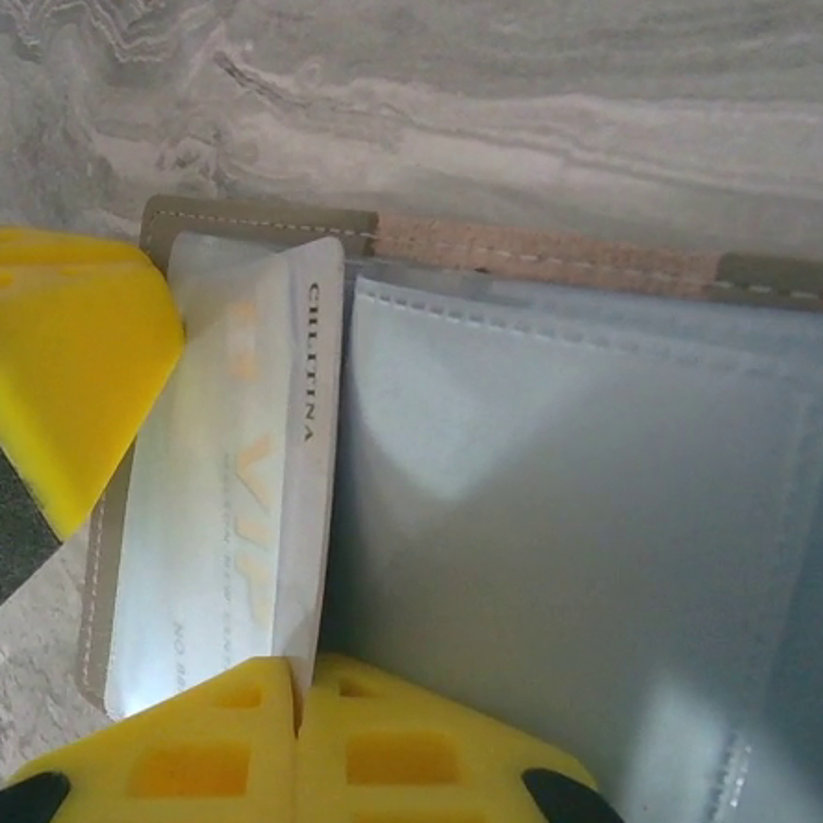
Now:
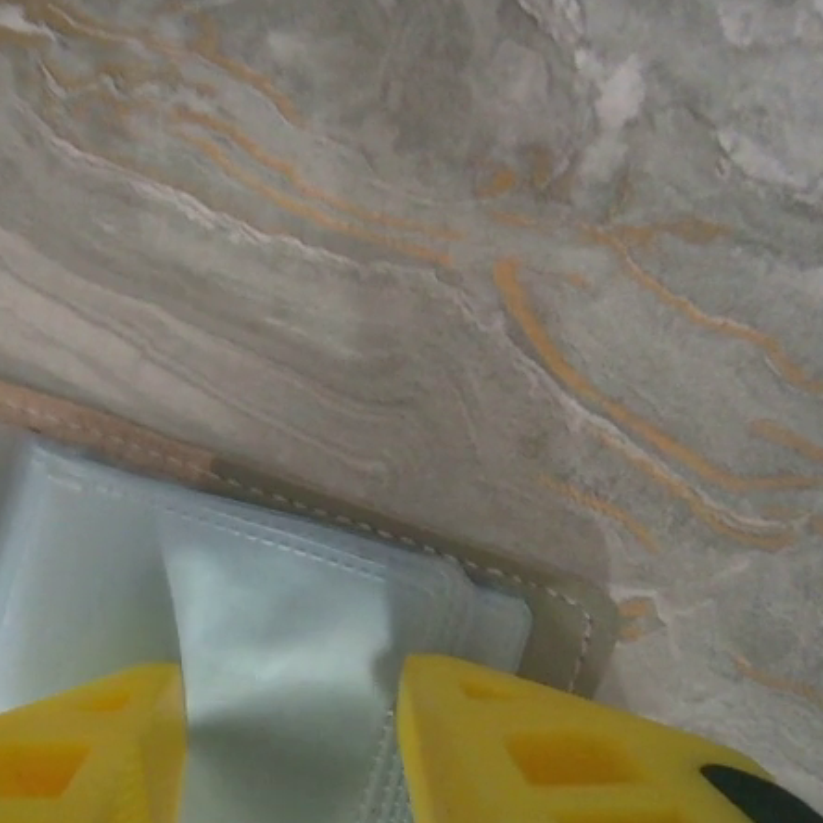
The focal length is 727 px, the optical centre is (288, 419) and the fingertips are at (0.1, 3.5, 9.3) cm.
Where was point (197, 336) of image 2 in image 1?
[636, 111]
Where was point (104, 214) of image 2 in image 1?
[503, 14]
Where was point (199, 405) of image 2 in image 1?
[646, 198]
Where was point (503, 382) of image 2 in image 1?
out of view
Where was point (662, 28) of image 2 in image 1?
out of view
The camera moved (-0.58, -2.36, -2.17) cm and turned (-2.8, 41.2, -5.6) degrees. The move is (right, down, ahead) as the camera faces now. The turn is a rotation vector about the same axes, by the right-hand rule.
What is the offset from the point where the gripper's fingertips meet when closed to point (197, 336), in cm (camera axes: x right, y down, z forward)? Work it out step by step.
Same point in image 1: (636, 111)
Lens distortion: small
Corrected for the turn = (636, 111) rotated by (2.8, -41.2, 5.6) degrees = (116, 101)
Shift in y = 101 − 336 = -235 px
Pixels from centre = 101 − 419 = -318 px
Depth = (focal length × move down − pixels from centre × move ahead) / shift = (727 × (-2.36) − (-318) × (-2.17)) / (-235) = (-1715.72 − 690.06) / (-235) = -2405.78 / (-235) = 10.2 cm
Right of the camera = (x − centre x) × depth / focal length = (197 − 288) × 10.2 / 727 = -1.3 cm
Down from the camera = (y − centre y) × depth / focal length = (336 − 419) × 10.2 / 727 = -1.2 cm
Offset = (right, down, depth) − fingertips = (-1.3, -1.2, 10.2) − (0.1, 3.5, 9.3) = (-1.4, -4.7, 0.9) cm
Between the fingers? no
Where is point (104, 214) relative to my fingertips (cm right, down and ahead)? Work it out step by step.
Same point in image 1: (503, 14)
Lens distortion: small
Corrected for the turn = (503, 14) rotated by (2.8, -41.2, 5.6) degrees = (-2, -53)
Shift in y = -53 − 214 = -267 px
Pixels from centre = -53 − 419 = -472 px
Depth = (focal length × move down − pixels from centre × move ahead) / shift = (727 × (-2.36) − (-472) × (-2.17)) / (-267) = (-1715.72 − 1024.24) / (-267) = -2739.96 / (-267) = 10.3 cm
Right of the camera = (x − centre x) × depth / focal length = (104 − 288) × 10.3 / 727 = -2.6 cm
Down from the camera = (y − centre y) × depth / focal length = (214 − 419) × 10.3 / 727 = -2.9 cm
Offset = (right, down, depth) − fingertips = (-2.6, -2.9, 10.3) − (0.1, 3.5, 9.3) = (-2.7, -6.4, 1.0) cm
Between the fingers? no
